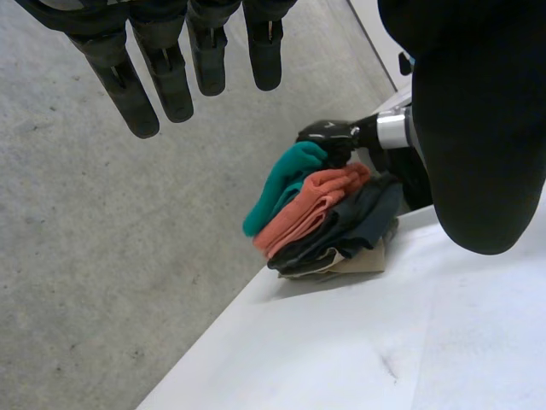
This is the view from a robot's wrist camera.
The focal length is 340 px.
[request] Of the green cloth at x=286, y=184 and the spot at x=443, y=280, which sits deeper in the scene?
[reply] The green cloth at x=286, y=184.
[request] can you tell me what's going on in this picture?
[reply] a stack of folded cloths in teal, coral, dark and beige sits near the edge of a white table, with a black robotic hand right up against it. more black robotic fingers stick in from the top of the view, and there's a plain grey floor beyond the table.
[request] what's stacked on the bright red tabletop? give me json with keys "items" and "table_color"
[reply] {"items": "folded cloths", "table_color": "white, not bright red"}
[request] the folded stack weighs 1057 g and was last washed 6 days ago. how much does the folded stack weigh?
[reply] the folded stack weighs 1057 g.
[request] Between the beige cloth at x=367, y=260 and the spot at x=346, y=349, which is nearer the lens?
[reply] The spot at x=346, y=349.
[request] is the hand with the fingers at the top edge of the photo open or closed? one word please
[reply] open
